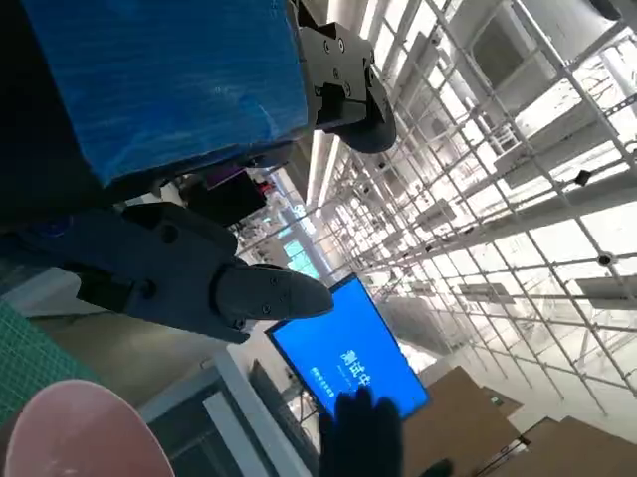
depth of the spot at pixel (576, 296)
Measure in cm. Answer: roughly 307 cm
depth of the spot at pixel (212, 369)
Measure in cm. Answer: roughly 114 cm
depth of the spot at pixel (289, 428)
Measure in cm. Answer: roughly 117 cm
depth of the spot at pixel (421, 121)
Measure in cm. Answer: roughly 373 cm
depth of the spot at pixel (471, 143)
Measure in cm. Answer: roughly 322 cm
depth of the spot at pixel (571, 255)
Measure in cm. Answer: roughly 291 cm
